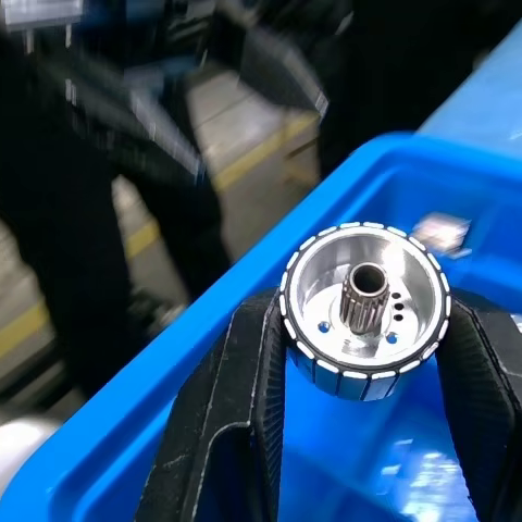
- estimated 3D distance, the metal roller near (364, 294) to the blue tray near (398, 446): 94mm
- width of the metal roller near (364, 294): 37mm
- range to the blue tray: 153mm
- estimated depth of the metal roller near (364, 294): 84mm
